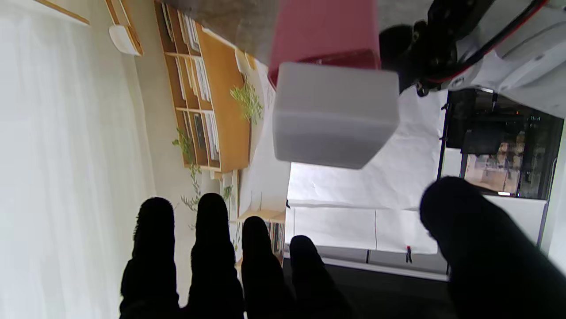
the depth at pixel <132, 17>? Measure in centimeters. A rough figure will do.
Roughly 42 cm.
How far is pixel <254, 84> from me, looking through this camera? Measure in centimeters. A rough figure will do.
Roughly 75 cm.
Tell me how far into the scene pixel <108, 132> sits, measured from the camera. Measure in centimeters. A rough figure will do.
Roughly 34 cm.
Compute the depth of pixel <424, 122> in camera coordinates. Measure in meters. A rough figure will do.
Roughly 1.60 m.
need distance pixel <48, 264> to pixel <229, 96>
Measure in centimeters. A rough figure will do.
Roughly 48 cm.
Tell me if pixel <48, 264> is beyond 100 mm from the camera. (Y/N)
Y.
